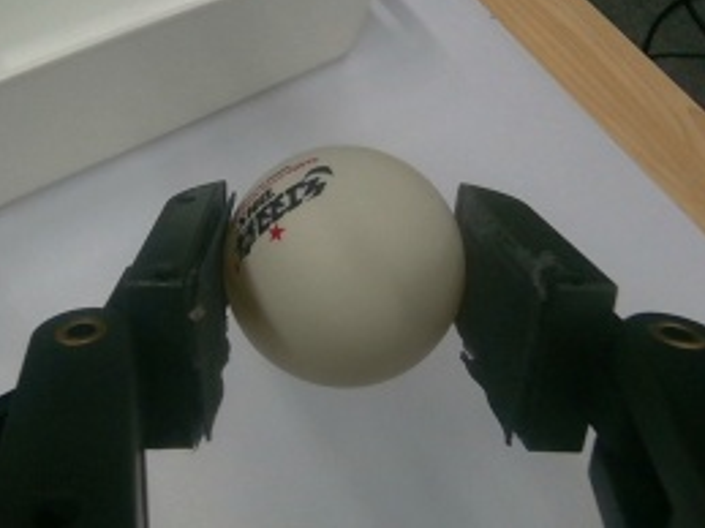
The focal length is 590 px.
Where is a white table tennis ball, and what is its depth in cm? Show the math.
Position in the image: (344, 249)
Endpoints: (227, 266), (464, 266)
Span in the image = 464 - 227 = 237 px
Real span ≈ 3.7 cm
Distance from the camera = focal length · real span / span in the image = 590 · 3.7 / 237 = 9.2 cm
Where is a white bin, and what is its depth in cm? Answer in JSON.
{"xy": [102, 4], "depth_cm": 33.2}
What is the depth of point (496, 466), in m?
0.27
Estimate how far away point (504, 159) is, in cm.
33.9
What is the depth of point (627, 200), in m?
0.34
